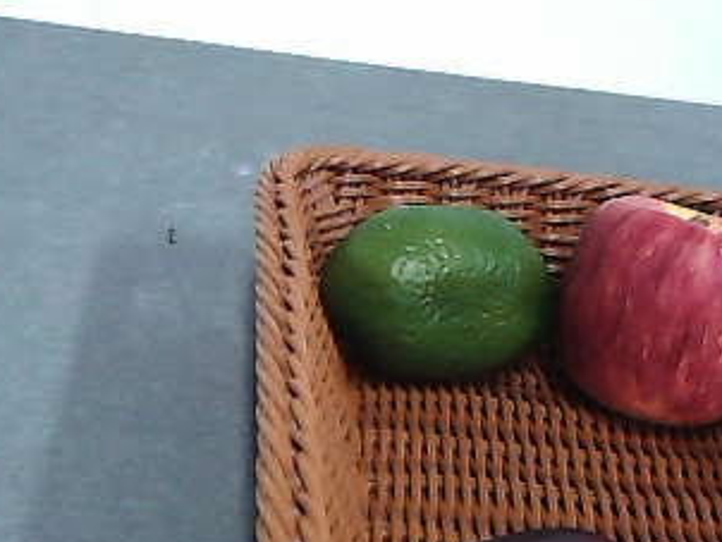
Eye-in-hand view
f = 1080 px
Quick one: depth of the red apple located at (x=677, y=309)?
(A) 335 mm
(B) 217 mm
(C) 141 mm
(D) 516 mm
(A)
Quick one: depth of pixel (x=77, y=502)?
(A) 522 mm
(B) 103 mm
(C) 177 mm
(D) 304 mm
(D)
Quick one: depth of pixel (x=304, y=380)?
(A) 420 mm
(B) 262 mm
(B)
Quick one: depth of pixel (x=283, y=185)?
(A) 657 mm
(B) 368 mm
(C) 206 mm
(B)
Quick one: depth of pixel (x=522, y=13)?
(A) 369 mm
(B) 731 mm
(B)
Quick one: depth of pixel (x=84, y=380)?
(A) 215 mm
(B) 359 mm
(B)
